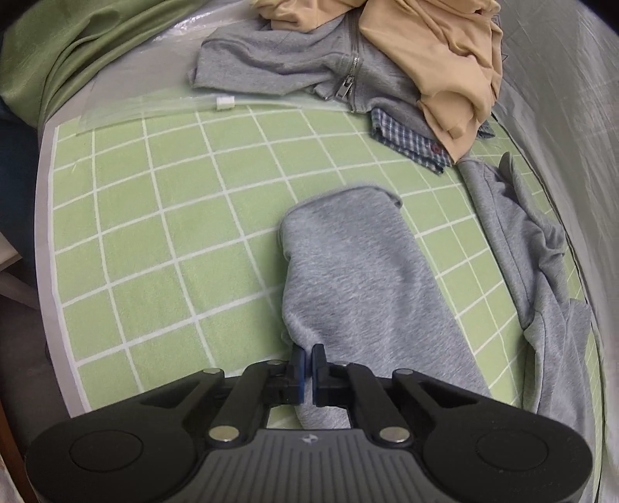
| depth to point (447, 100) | 0.238 m. |
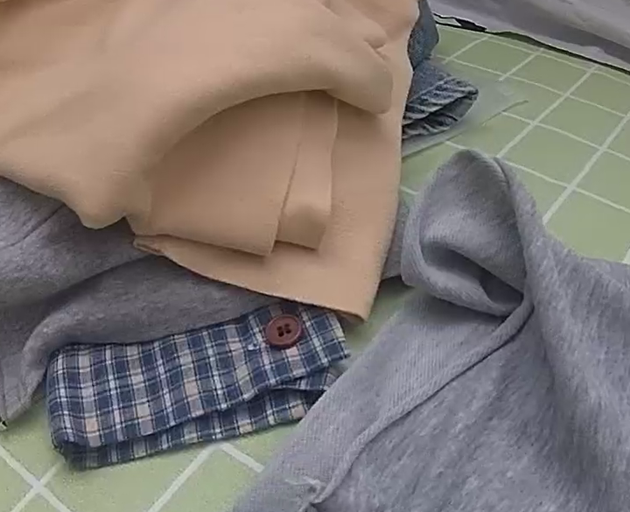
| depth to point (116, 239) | 0.209 m. |
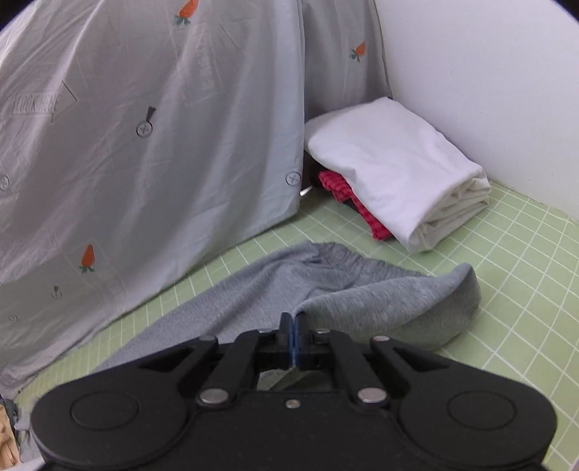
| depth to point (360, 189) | 0.372 m. |
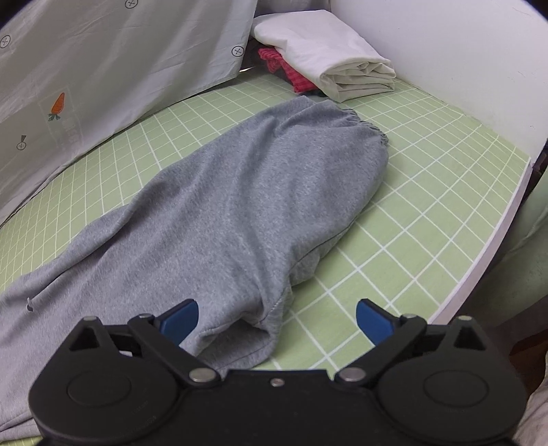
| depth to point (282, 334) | 0.211 m. |
